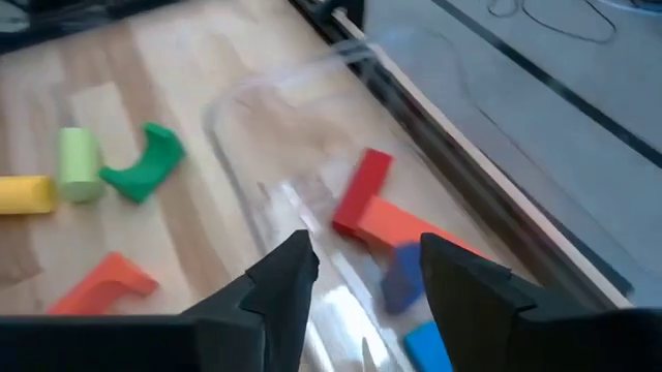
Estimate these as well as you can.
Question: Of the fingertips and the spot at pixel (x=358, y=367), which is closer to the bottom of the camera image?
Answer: the spot at pixel (x=358, y=367)

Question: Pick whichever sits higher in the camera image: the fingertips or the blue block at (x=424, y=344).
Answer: the fingertips

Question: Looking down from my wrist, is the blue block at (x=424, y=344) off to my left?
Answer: nope

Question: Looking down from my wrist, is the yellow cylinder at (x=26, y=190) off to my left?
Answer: yep

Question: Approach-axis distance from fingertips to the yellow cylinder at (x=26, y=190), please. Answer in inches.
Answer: 5.6 in

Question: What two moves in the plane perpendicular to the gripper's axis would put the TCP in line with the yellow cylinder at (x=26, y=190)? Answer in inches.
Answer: 9.8 in left, 1.5 in down

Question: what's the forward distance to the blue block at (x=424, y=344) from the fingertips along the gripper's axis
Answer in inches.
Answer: 2.7 in

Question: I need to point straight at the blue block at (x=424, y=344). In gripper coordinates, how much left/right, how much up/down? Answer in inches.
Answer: 1.7 in right, 4.4 in down

